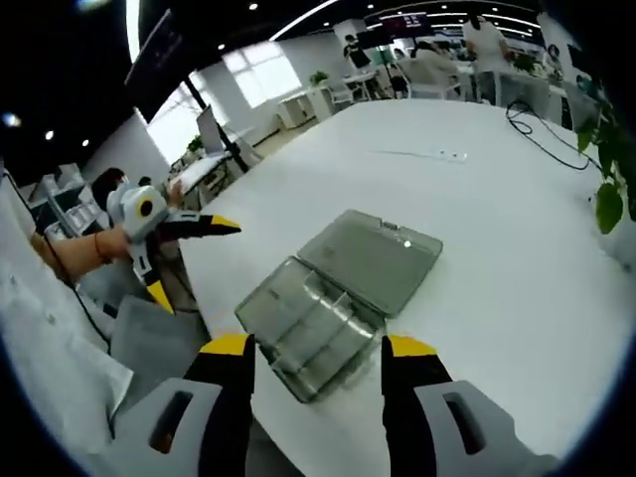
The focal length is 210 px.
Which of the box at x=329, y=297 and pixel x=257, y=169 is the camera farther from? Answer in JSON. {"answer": "pixel x=257, y=169"}
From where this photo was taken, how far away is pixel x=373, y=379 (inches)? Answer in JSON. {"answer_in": 7.1}
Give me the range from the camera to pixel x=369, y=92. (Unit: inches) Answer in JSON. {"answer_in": 108.5}
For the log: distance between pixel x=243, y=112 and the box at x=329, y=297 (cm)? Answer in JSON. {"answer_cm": 508.7}
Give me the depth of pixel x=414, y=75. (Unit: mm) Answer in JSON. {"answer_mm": 1304}
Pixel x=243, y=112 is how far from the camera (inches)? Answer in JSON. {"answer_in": 155.2}
